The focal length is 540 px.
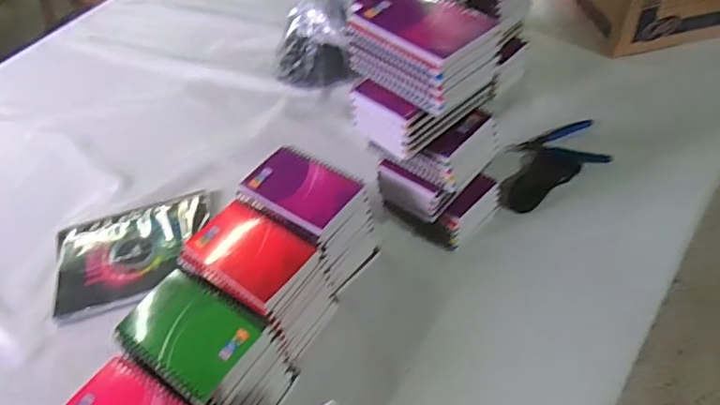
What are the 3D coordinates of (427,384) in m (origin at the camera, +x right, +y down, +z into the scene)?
(0.084, 0.225, 0.666)

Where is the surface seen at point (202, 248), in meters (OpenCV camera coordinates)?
(-0.169, 0.050, 0.581)

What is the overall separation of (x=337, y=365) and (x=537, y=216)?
1.089 ft

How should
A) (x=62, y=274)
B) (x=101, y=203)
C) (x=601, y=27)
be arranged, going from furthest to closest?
(x=601, y=27) > (x=101, y=203) > (x=62, y=274)

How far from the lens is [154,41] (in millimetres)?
1102

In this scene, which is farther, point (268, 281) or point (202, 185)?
point (202, 185)

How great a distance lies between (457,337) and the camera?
702 mm

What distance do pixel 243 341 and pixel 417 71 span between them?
29.9cm

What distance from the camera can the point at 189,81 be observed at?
1010mm

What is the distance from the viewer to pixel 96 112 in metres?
0.971

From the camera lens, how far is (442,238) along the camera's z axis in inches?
27.82

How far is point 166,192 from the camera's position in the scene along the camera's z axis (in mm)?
811

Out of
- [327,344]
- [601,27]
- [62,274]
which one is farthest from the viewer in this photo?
[601,27]

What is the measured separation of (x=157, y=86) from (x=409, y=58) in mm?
665

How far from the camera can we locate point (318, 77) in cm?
90.0

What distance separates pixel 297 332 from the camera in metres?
0.594

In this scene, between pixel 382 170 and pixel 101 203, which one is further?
pixel 101 203

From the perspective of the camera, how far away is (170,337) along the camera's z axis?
1.672 ft

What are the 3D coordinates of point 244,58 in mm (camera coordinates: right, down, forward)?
(-218, -271, 1019)

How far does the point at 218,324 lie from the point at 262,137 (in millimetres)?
421

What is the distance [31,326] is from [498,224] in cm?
61.7

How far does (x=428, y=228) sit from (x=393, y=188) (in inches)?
3.48

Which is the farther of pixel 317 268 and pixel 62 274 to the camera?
pixel 62 274
